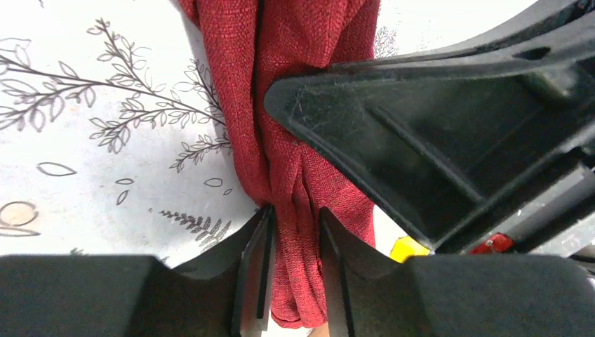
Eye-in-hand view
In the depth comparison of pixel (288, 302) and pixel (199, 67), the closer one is pixel (199, 67).
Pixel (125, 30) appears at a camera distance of 0.079 m.
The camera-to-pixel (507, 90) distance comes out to 0.083 m.
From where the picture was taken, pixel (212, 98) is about 0.107 m away.
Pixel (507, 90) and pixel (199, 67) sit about 0.093 m from each other.
